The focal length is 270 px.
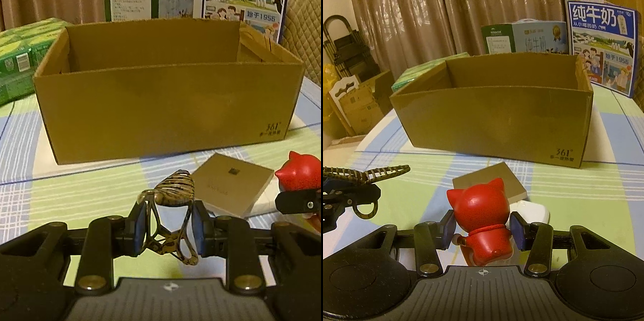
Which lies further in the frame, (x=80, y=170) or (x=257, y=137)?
(x=257, y=137)

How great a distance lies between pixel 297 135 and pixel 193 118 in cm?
19.4

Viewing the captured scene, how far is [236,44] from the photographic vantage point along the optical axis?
469mm

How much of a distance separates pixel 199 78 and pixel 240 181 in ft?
0.411

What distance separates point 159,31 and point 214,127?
0.222 metres

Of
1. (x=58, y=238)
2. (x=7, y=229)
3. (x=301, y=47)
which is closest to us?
(x=58, y=238)

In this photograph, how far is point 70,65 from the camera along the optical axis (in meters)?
0.450

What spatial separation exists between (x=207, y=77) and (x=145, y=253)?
0.198m

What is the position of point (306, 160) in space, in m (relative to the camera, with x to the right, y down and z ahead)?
(0.121, 0.002, 0.198)

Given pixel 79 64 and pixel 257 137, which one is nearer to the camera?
pixel 257 137

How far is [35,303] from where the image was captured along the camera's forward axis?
51mm

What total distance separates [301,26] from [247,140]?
25.41 inches

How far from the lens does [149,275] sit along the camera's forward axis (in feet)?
0.760

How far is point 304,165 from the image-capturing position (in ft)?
0.641

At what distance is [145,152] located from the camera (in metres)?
0.348

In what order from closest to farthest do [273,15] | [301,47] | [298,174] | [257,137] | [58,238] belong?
[58,238] < [298,174] < [257,137] < [273,15] < [301,47]

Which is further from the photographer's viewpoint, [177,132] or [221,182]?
[177,132]

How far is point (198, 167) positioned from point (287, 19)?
0.670m

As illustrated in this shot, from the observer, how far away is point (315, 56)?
795 mm

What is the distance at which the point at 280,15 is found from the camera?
1.831ft

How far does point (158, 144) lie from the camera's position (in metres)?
0.342

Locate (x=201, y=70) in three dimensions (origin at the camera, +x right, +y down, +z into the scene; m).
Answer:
(0.045, -0.098, 0.276)

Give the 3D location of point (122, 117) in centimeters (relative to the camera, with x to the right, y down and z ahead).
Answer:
(-4.4, -4.9, 30.4)
